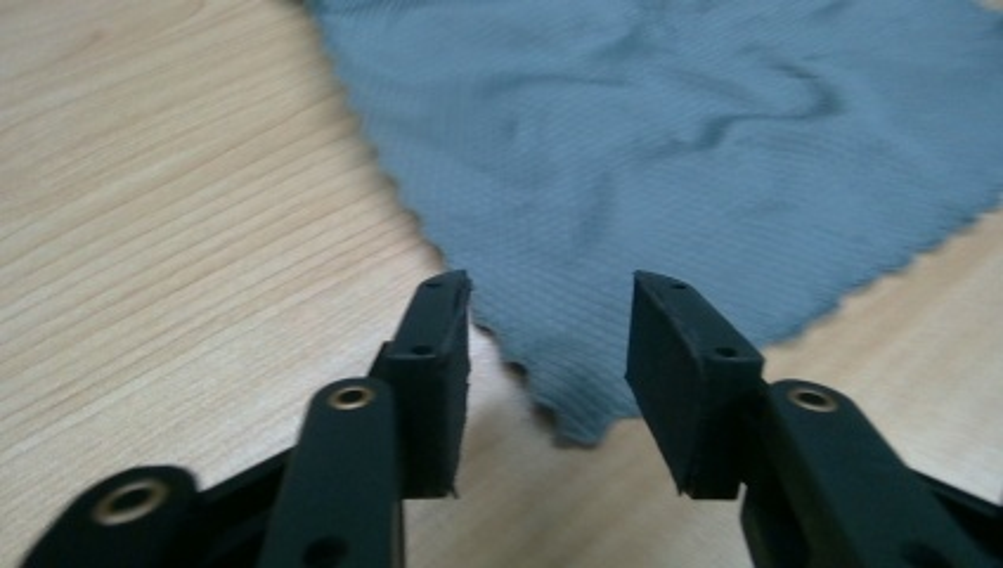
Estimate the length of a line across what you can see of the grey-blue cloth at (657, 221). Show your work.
Actual size ≈ 15.7 cm
Opposite edges: (422, 221), (971, 221)
Apparent size = 971 - 422 = 549 px
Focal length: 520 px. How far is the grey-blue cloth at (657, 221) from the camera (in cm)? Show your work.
Distance = focal length · actual size / apparent size = 520 · 15.7 / 549 = 14.9 cm
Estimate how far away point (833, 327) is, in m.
0.128
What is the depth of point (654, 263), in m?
0.140
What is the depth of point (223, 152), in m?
0.170
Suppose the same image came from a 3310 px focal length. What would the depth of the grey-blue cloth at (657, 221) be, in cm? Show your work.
Distance = focal length · actual size / apparent size = 3310 · 15.7 / 549 = 94.7 cm
